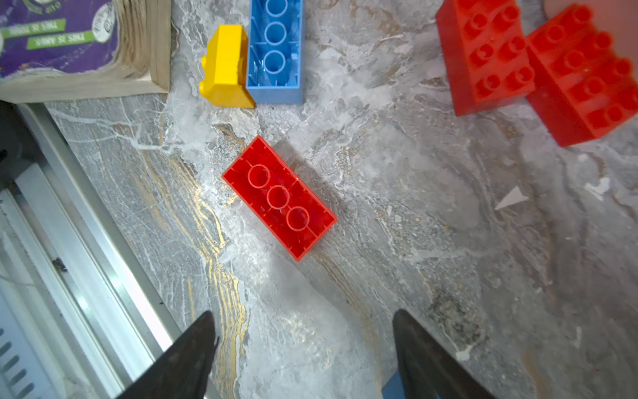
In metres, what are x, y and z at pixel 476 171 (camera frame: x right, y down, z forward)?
(0.108, -0.014, 0.139)

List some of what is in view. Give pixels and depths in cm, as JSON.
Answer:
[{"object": "upturned blue brick", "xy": [275, 52], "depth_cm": 13.0}, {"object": "purple book", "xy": [69, 45], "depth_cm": 13.7}, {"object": "marble table", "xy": [414, 207], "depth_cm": 14.1}, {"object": "red brick", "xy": [279, 197], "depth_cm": 13.1}, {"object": "yellow brick", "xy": [226, 67], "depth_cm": 12.4}]

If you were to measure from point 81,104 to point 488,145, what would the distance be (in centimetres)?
28.4

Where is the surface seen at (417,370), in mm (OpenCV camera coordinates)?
(41, 59, 80)

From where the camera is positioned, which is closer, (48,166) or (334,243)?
(334,243)

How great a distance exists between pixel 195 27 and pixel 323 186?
5.53 inches

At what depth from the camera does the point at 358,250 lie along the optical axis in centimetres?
14.4

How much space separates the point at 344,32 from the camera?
149mm

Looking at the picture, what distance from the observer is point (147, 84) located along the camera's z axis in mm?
147

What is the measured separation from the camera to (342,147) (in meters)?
0.15

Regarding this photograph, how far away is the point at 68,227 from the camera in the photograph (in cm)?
16.4

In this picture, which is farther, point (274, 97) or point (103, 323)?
point (103, 323)

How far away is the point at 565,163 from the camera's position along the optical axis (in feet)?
0.44

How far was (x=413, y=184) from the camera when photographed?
14.2 cm

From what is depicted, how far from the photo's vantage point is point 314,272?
0.478 feet

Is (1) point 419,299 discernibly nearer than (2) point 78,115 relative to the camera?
Yes

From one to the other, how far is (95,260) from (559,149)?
0.32m

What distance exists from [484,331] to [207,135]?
0.21m
